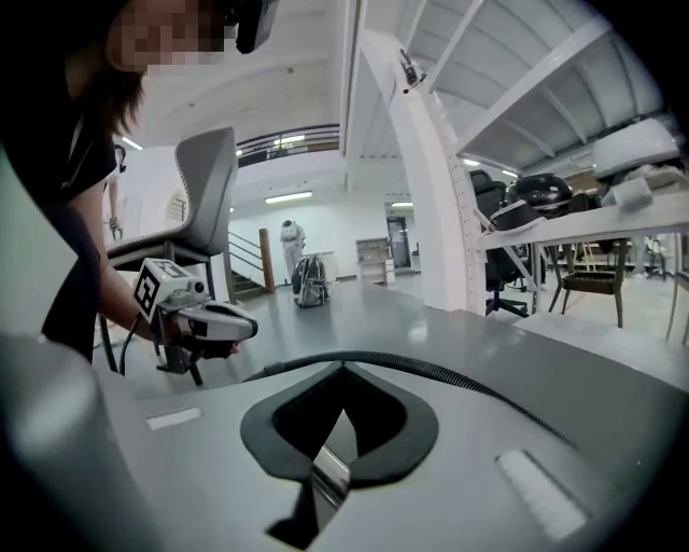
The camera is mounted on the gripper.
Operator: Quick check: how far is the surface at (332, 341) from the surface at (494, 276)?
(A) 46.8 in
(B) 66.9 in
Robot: A
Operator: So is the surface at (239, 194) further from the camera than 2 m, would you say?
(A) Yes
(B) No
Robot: A
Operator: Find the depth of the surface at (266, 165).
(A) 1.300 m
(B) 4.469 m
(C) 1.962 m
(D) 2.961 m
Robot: D
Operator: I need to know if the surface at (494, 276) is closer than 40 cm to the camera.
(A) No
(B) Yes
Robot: A
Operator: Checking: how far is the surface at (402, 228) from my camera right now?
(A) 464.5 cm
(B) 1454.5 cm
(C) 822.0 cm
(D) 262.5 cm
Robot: A
